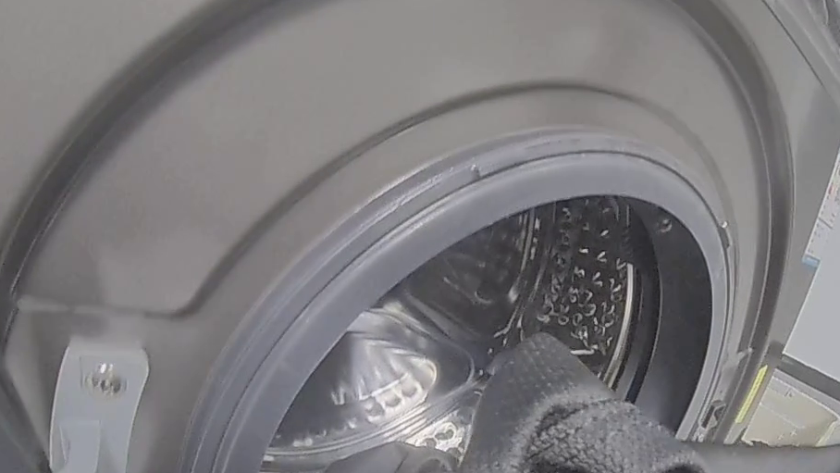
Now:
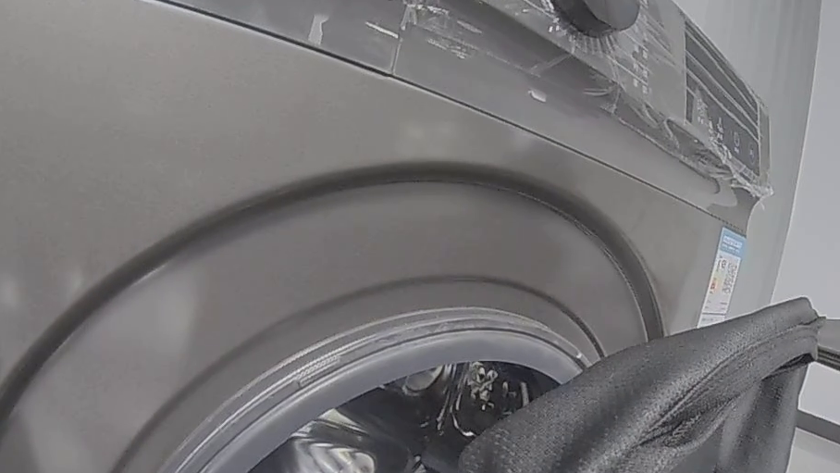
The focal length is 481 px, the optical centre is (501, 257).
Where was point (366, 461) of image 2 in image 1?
[428, 368]
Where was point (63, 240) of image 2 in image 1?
out of view
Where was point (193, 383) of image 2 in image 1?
[349, 151]
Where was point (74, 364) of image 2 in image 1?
[204, 85]
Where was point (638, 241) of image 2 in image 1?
[787, 113]
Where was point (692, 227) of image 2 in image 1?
[821, 120]
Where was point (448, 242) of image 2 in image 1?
[634, 53]
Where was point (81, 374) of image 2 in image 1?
[210, 103]
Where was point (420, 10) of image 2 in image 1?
out of view
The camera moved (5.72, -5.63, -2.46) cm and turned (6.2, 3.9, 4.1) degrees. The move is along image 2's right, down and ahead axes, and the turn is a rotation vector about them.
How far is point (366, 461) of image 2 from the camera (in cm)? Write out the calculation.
Match in image 1: (428, 368)
Lens distortion: too large to triangulate
Estimated depth: about 57.4 cm
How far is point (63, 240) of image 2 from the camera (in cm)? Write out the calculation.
Match in image 1: out of view, so can't triangulate
Estimated depth: about 10.6 cm
